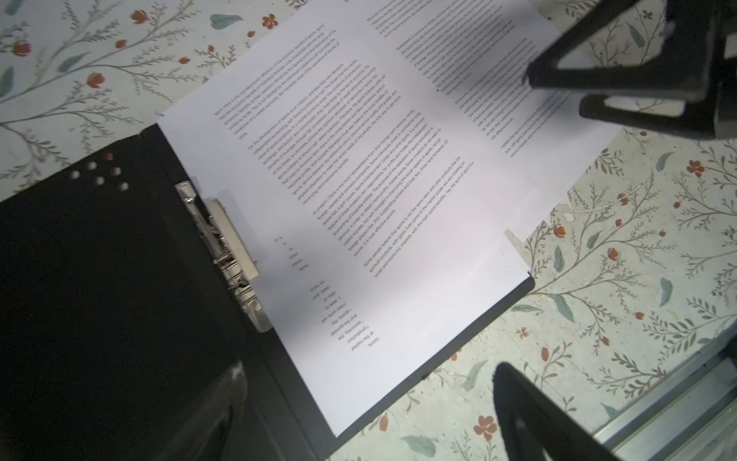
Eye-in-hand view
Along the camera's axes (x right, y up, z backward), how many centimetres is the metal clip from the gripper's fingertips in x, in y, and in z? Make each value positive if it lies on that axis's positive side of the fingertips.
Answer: (-11.6, 2.9, -12.6)
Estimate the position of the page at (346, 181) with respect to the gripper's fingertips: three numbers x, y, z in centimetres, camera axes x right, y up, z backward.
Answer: (-2.0, 9.4, -14.9)
